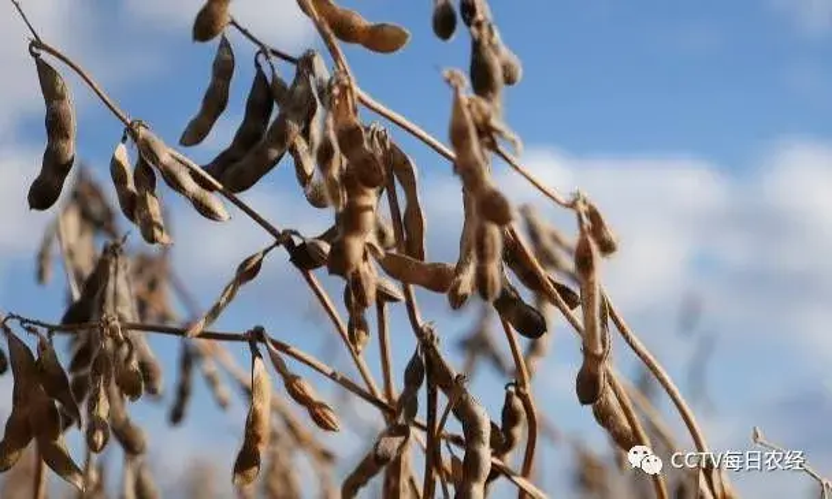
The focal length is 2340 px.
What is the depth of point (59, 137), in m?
0.715
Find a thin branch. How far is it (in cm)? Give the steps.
Pixel: (385, 350)
Edges: (381, 300), (390, 402)
Size in the image = √((390 - 381)² + (402 - 300)²) = 102 px
Physical size ≈ 3.2 cm
Depth = focal length · physical size / size in the image = 2340 · 3.2 / 102 = 73.4 cm
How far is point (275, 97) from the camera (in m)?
0.704
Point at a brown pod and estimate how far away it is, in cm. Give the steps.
Pixel: (54, 138)
Edges: (49, 207), (56, 71)
Size in the image = √((56 - 49)² + (207 - 71)²) = 136 px
Physical size ≈ 4.2 cm
Depth = focal length · physical size / size in the image = 2340 · 4.2 / 136 = 72.3 cm
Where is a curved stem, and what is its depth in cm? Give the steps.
Pixel: (262, 44)
Edges: (229, 22), (296, 63)
Size in the image = √((296 - 229)² + (63 - 22)²) = 79 px
Physical size ≈ 2.4 cm
Depth = focal length · physical size / size in the image = 2340 · 2.4 / 79 = 71.1 cm
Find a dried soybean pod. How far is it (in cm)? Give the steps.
Pixel: (590, 317)
Edges: (582, 216), (593, 402)
Size in the image = √((593 - 582)² + (402 - 216)²) = 186 px
Physical size ≈ 5.2 cm
Depth = focal length · physical size / size in the image = 2340 · 5.2 / 186 = 65.4 cm
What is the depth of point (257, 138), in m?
0.704
